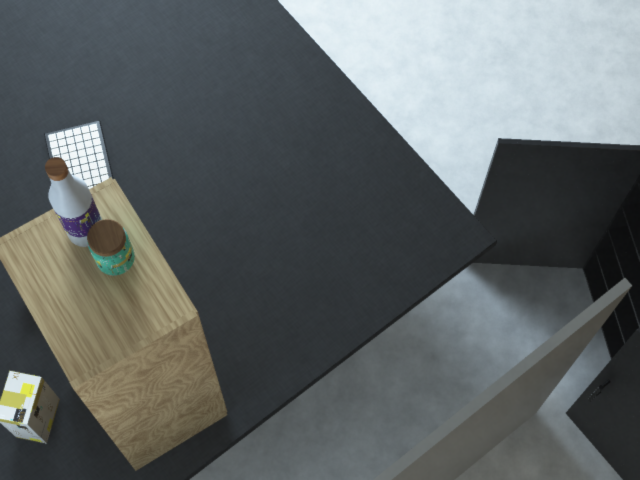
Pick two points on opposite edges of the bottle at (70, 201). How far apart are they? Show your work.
Physical span ≈ 5.8 cm
Edge pixels: (54, 209), (89, 192)
Span in pixels = √((89 − 54)² + (209 − 192)²) = 39 px
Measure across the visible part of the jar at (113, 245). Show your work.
Physical span ≈ 5.8 cm
Edge pixels: (93, 255), (128, 238)
Span in pixels = √((128 − 93)² + (255 − 238)²) = 39 px
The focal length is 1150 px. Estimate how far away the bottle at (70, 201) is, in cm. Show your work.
Depth = focal length × physical span ÷ span in pixels = 1150 × 5.8 ÷ 39 = 171.0 cm
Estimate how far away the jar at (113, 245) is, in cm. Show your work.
Depth = focal length × physical span ÷ span in pixels = 1150 × 5.8 ÷ 39 = 171.0 cm
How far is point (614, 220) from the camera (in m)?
2.898
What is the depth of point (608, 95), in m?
3.440
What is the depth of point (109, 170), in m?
2.581
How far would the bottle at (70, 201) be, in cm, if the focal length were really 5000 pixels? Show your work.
Depth = focal length × physical span ÷ span in pixels = 5000 × 5.8 ÷ 39 = 743.6 cm
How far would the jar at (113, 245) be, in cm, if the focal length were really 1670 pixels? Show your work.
Depth = focal length × physical span ÷ span in pixels = 1670 × 5.8 ÷ 39 = 248.4 cm
